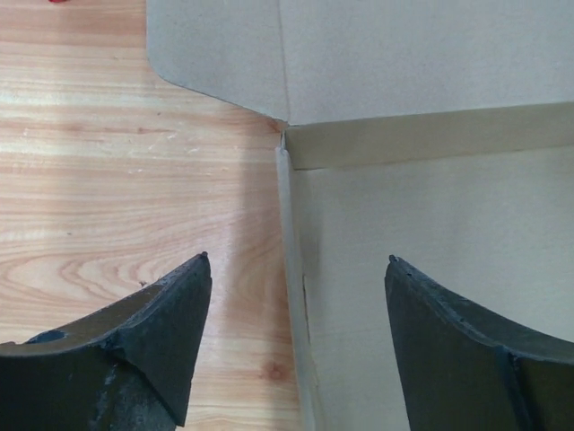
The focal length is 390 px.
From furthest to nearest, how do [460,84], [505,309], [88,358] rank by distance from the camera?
[505,309] > [460,84] > [88,358]

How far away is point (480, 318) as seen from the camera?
0.087 meters

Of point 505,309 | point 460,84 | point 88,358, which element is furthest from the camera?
point 505,309

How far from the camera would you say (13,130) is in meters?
0.226

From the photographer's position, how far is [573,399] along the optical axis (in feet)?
0.162

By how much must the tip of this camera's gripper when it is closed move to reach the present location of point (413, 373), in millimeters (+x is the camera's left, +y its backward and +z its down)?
(-33, 36, 28)

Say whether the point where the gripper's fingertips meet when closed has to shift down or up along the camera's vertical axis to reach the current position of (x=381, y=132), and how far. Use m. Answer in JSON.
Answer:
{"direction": "up", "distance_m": 0.058}

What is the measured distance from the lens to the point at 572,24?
0.170 meters

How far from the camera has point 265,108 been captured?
0.163m

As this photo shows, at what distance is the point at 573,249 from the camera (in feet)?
0.731

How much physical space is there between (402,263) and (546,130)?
13.2 centimetres

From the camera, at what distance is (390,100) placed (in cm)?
16.6

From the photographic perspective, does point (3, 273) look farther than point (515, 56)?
Yes

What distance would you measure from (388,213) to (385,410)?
11.4cm

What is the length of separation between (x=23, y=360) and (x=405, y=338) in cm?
10.2

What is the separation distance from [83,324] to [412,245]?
182 millimetres

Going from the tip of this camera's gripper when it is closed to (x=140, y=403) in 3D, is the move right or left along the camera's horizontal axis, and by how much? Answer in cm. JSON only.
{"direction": "left", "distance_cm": 3.6}

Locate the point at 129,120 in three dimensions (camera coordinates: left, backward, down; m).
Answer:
(0.090, -0.227, -0.054)

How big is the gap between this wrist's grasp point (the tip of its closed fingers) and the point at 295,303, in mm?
80

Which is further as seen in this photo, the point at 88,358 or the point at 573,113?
the point at 573,113

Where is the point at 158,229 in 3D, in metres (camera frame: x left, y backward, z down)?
(0.073, -0.224, 0.008)

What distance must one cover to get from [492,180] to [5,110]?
0.286 metres

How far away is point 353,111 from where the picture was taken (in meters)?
0.165

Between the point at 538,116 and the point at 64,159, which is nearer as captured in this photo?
the point at 538,116

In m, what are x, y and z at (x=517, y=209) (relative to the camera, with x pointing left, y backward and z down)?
(-0.137, -0.224, -0.003)

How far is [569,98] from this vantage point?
16.5cm

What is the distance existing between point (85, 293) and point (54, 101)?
0.112m
